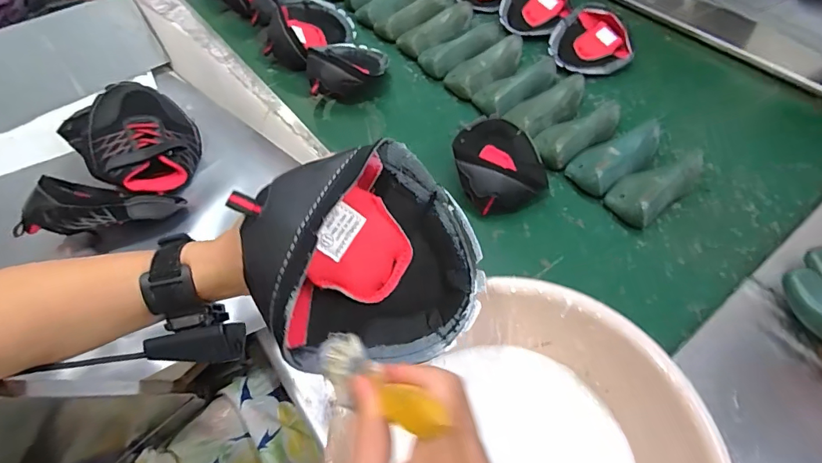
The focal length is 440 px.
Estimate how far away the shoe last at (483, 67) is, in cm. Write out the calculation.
Endpoints: (445, 87), (522, 41)
Real size ≈ 17.6 cm
Apparent size = sqrt((522 - 445)^2 + (87 - 41)^2) = 90 px
Depth = focal length * real size / apparent size = 440 * 17.6 / 90 = 86.0 cm
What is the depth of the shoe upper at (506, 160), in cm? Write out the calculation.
Endpoints: (474, 120), (520, 209)
Real size ≈ 15.7 cm
Apparent size = sqrt((520 - 474)^2 + (209 - 120)^2) = 100 px
Depth = focal length * real size / apparent size = 440 * 15.7 / 100 = 69.1 cm
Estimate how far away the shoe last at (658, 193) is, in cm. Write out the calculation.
Endpoints: (617, 216), (701, 150)
Real size ≈ 16.5 cm
Apparent size = sqrt((701 - 617)^2 + (216 - 150)^2) = 107 px
Depth = focal length * real size / apparent size = 440 * 16.5 / 107 = 67.9 cm
